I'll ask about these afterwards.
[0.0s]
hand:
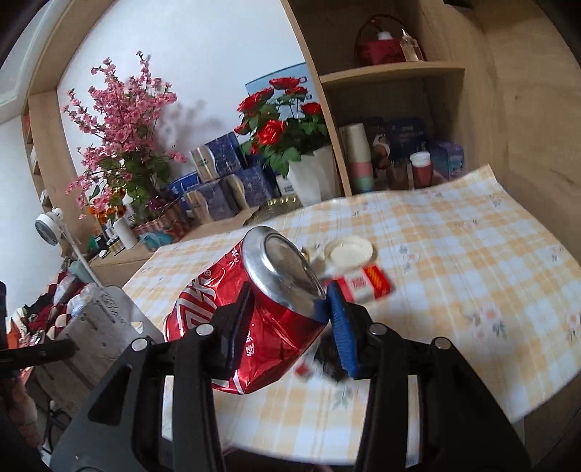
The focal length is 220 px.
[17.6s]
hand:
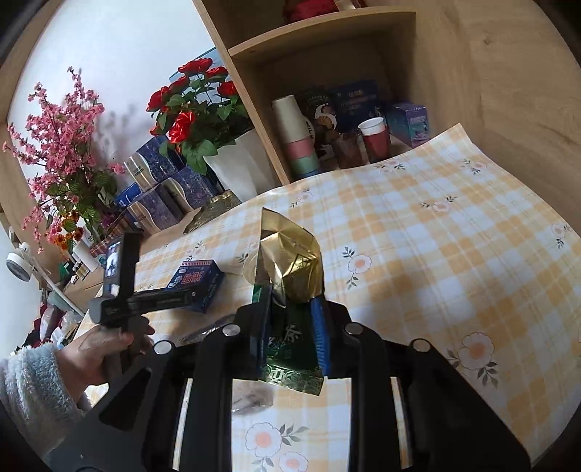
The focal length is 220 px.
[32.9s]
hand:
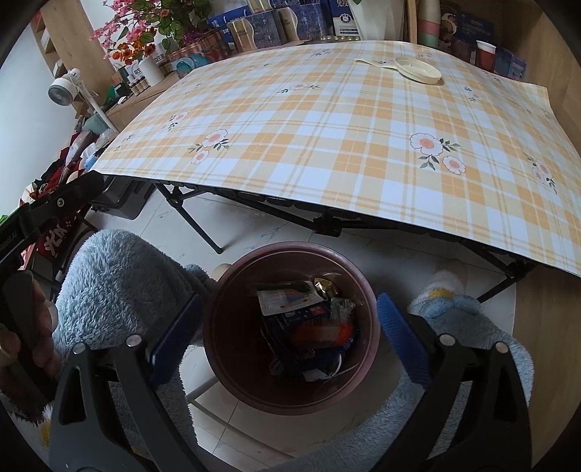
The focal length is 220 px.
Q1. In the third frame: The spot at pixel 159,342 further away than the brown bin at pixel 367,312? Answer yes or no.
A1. no

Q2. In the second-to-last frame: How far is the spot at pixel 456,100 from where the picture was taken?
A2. ~0.335 m

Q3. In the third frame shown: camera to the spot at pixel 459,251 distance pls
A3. ~0.561 m

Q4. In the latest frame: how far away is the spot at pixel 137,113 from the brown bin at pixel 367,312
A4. ~1.558 m

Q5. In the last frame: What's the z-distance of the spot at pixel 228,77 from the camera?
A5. ~0.429 m

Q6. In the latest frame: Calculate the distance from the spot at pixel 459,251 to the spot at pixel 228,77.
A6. ~0.823 m

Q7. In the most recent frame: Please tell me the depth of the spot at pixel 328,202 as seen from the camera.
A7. ~0.184 m

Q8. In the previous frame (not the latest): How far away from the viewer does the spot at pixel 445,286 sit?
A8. ~0.195 m

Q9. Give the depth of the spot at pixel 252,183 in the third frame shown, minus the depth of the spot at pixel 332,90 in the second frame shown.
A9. -0.373 m

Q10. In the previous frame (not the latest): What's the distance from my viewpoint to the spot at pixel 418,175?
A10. ~0.374 m

